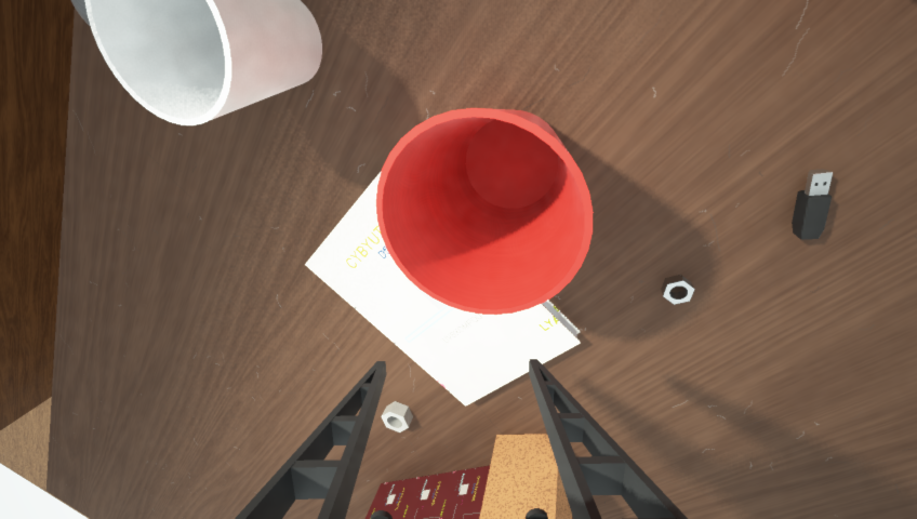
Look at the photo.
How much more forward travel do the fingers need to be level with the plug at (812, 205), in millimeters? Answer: about 47 millimeters
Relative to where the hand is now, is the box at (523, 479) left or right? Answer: right
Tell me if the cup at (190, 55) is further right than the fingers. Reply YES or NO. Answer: NO
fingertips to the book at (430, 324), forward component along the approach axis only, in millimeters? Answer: about 130 millimeters
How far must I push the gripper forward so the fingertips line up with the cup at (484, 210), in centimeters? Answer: about 9.4 centimeters
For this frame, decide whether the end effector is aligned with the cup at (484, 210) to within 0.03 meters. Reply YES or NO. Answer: NO
